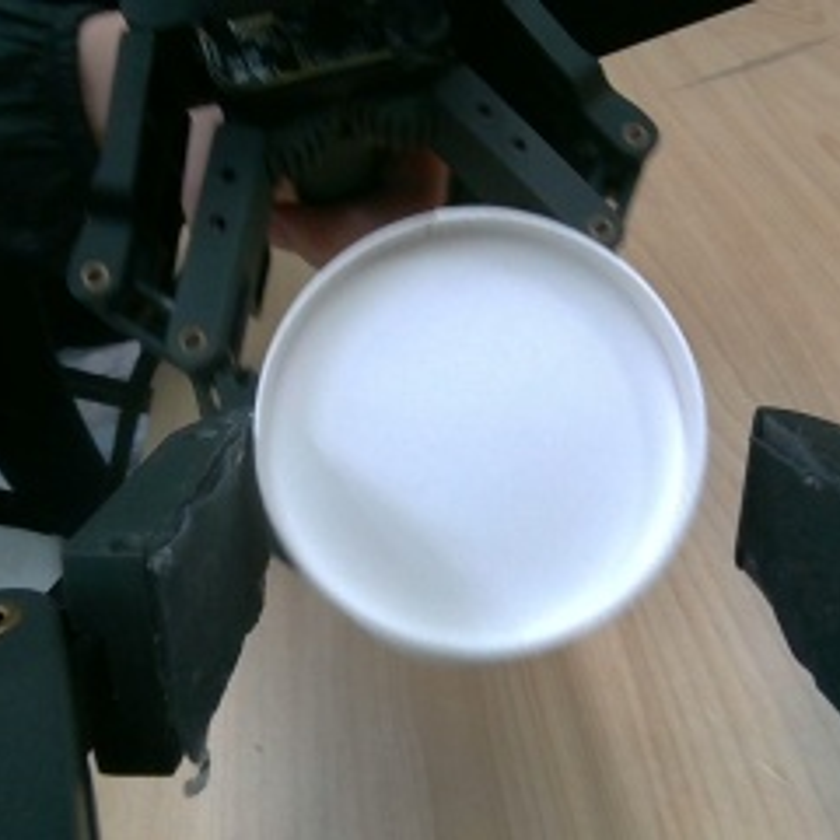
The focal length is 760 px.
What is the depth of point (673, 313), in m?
0.31
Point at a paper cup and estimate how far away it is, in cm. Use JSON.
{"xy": [484, 414], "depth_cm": 10.3}
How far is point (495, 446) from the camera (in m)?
0.10
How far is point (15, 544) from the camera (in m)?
0.37
